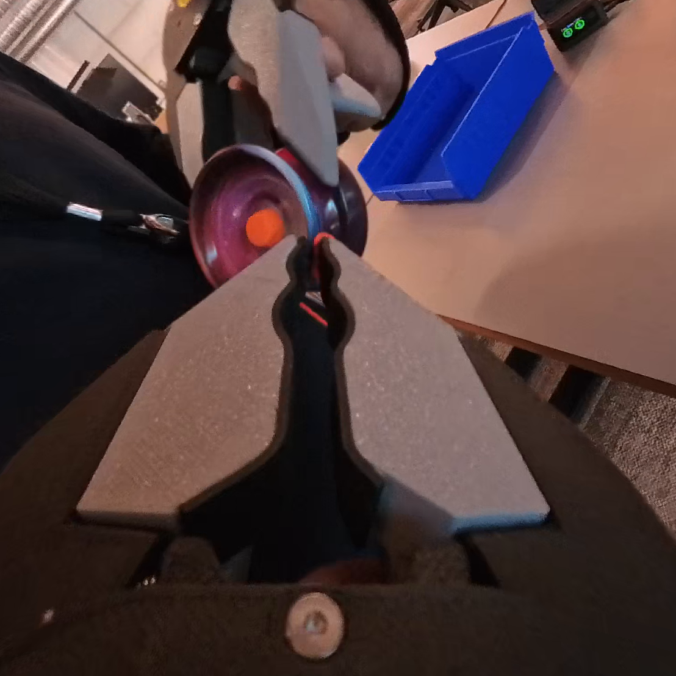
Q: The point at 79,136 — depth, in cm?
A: 26.9 cm
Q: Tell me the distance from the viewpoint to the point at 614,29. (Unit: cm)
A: 71.4 cm
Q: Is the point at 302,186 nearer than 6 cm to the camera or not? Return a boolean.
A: False
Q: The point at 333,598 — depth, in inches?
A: 2.2 in
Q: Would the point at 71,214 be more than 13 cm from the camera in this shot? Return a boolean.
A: True
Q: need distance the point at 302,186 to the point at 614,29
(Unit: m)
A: 0.824 m
